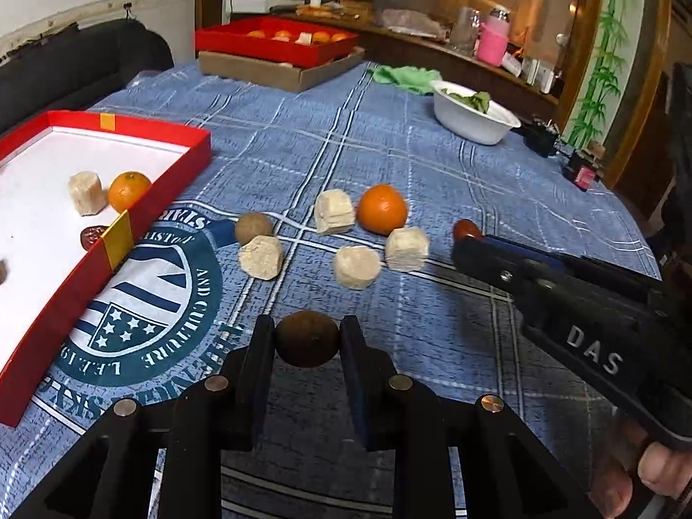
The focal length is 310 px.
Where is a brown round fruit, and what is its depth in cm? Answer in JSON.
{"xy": [306, 338], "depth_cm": 11.0}
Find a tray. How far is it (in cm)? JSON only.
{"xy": [161, 204], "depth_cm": 19.8}
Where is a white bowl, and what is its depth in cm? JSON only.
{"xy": [472, 122], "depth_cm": 33.3}
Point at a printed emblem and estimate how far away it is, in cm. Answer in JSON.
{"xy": [151, 293], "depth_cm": 15.5}
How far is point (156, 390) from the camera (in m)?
0.121
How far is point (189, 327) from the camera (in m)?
0.147
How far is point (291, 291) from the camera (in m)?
0.170
